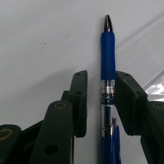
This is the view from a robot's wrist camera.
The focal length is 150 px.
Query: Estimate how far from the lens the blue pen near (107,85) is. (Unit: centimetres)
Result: approx. 11.5 centimeters
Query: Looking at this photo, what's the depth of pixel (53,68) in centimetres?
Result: approx. 12.0 centimeters
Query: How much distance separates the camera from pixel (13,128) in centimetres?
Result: approx. 6.2 centimeters
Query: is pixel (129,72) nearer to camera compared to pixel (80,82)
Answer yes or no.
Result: no
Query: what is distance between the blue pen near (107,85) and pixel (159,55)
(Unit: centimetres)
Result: approx. 6.2 centimeters
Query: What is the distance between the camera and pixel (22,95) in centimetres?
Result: approx. 11.6 centimeters
